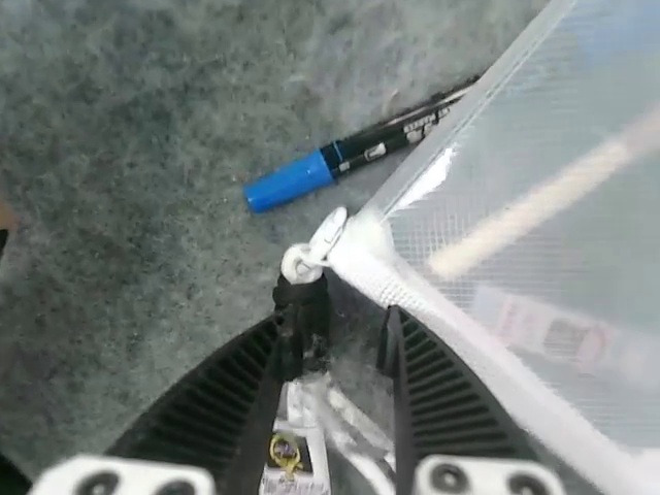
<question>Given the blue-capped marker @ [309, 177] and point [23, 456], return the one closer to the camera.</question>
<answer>blue-capped marker @ [309, 177]</answer>
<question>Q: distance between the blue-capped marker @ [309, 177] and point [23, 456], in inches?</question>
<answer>5.4</answer>
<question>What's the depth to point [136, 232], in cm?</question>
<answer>14.2</answer>
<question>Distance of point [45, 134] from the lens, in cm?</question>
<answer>13.6</answer>
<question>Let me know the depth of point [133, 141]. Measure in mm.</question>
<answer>136</answer>
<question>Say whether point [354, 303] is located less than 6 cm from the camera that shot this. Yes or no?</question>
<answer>no</answer>
